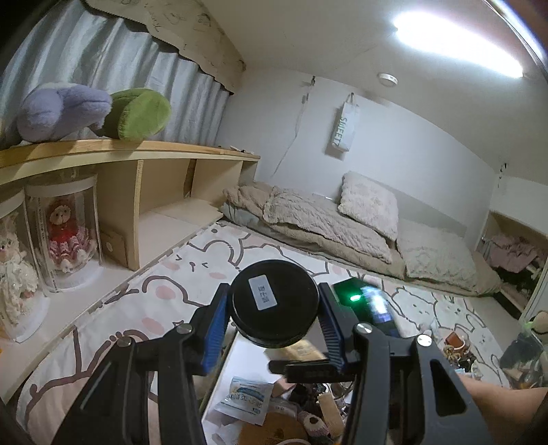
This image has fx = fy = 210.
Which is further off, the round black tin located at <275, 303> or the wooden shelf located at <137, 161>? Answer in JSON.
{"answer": "wooden shelf"}
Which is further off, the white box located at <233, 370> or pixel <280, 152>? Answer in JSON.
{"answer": "pixel <280, 152>"}
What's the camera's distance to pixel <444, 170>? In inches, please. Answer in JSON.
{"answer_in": 42.4}
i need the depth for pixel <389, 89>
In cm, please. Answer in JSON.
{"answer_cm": 86.4}
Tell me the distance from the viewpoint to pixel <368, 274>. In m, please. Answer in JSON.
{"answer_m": 0.868}
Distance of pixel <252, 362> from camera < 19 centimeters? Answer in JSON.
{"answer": false}
